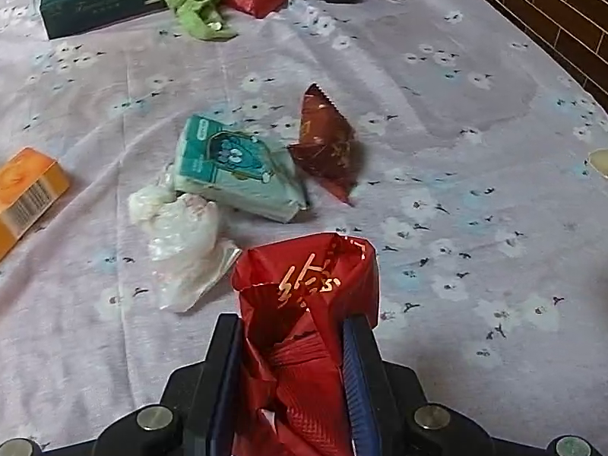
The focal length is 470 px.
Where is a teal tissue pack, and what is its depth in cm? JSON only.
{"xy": [239, 169], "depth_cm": 26.2}
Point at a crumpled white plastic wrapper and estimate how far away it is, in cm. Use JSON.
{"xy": [185, 245], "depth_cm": 23.2}
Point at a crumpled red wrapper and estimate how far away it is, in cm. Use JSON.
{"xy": [307, 347], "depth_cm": 10.9}
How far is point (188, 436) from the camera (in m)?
0.073
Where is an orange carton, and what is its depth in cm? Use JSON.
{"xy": [3, 215], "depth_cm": 26.1}
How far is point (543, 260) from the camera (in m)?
0.262
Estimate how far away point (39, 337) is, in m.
0.230
